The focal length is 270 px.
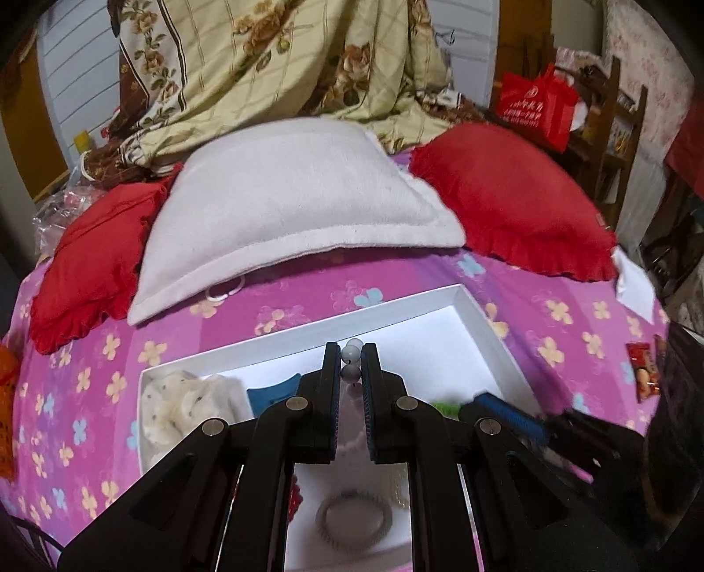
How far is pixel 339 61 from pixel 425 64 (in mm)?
268

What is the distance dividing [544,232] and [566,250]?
0.046m

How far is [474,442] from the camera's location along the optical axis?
0.203ft

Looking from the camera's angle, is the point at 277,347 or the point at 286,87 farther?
the point at 286,87

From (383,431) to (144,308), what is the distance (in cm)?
31.7

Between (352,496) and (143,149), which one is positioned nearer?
(352,496)

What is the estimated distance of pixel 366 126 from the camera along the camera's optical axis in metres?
0.696

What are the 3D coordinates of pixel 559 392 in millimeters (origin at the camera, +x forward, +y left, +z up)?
(199, -217, -107)

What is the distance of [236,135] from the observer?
34.1 cm

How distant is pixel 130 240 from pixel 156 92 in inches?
24.49

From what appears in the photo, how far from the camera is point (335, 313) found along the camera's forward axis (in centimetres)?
28.0

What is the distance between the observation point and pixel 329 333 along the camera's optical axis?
0.247 metres

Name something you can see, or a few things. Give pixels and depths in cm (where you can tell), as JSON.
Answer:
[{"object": "floral quilt", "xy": [264, 66], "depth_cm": 50.5}, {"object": "grey coiled hair tie", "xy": [354, 519]}, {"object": "pale grey bead bracelet", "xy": [351, 353]}, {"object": "red bag", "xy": [537, 106], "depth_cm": 64.5}, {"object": "small white ring", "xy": [222, 293]}, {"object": "pink floral sheet", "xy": [550, 317], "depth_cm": 25.9}]

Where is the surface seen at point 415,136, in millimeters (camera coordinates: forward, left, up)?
(659, -189, 426)

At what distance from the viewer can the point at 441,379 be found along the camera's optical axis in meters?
0.228

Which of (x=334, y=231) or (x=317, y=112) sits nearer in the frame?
(x=334, y=231)

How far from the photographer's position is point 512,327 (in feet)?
0.822

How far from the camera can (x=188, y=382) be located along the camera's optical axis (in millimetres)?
199
